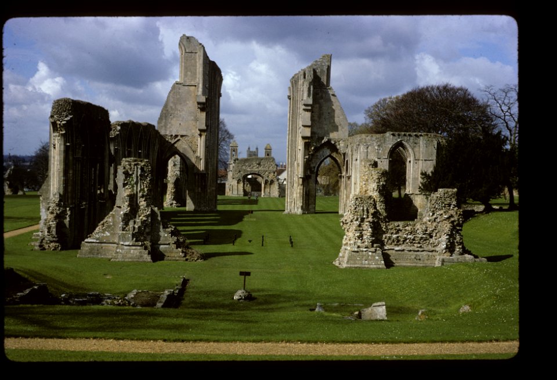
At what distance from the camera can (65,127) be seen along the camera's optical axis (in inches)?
768

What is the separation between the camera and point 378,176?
2102 centimetres

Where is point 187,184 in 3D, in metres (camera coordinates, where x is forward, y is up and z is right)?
(38.62, 0.41, -7.07)

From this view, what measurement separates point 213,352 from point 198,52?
3432cm

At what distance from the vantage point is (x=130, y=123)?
2922 centimetres

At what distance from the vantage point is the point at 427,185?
1303 inches

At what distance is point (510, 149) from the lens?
1203 inches

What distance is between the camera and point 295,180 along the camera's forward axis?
130ft

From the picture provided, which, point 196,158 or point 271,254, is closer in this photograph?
point 271,254

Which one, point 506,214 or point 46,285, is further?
point 506,214

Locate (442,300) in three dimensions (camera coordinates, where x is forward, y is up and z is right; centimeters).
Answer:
(1261, -282, 417)

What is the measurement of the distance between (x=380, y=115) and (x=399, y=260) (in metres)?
45.5

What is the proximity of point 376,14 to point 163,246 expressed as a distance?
51.6ft

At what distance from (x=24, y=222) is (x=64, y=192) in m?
8.36

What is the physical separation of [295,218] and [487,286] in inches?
869

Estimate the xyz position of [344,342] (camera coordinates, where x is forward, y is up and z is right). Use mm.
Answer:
(8523, -2621, 1131)

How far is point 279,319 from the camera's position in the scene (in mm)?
10344

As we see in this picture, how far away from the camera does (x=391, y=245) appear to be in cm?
1752

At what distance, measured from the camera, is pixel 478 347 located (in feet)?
26.2

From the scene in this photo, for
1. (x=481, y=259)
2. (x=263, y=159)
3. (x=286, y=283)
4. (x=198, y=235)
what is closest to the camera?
(x=286, y=283)

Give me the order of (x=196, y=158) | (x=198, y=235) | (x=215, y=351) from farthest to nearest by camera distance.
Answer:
(x=196, y=158) > (x=198, y=235) > (x=215, y=351)

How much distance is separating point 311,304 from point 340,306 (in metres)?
0.69

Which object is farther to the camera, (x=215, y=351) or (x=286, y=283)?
(x=286, y=283)
